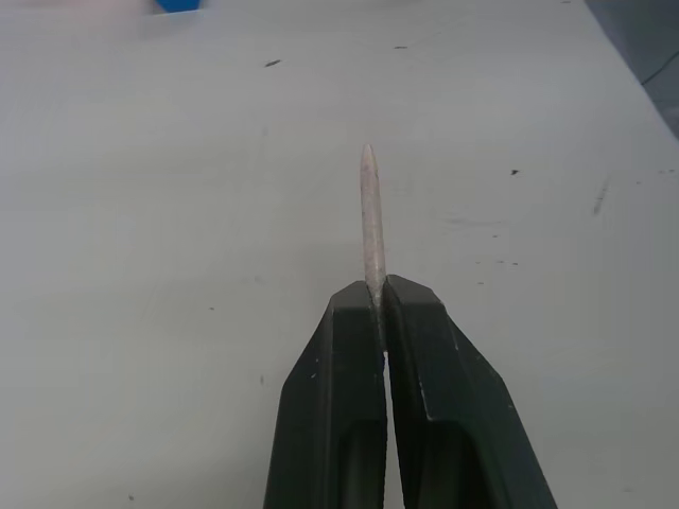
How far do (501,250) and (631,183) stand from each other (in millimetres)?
61

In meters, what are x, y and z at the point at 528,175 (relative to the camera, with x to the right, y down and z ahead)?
(0.072, -0.029, 0.158)

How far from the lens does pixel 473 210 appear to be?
150mm

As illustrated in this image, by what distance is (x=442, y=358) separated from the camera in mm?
66

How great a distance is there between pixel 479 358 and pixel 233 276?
0.094 m

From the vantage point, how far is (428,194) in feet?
0.502

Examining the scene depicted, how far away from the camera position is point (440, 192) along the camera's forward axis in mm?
153

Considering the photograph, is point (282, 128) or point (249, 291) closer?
point (249, 291)

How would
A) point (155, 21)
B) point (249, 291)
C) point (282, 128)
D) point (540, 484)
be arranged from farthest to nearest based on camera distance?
1. point (155, 21)
2. point (282, 128)
3. point (249, 291)
4. point (540, 484)

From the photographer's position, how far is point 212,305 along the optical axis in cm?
13.6

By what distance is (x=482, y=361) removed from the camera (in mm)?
68

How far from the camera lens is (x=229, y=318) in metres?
0.133

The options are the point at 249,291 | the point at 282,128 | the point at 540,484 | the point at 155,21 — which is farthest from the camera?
the point at 155,21

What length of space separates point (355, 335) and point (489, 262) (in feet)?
0.274

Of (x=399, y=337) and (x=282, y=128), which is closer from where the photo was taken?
(x=399, y=337)

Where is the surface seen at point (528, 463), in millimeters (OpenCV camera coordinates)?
(25, 29, 56)

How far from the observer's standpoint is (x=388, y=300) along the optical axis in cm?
8.5

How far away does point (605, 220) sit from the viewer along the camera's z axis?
147 mm

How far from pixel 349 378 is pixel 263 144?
0.129 metres

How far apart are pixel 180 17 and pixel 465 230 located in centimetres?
19.6

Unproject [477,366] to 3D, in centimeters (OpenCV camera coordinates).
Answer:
(2.2, 1.8, 6.7)

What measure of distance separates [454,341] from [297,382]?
0.088 ft
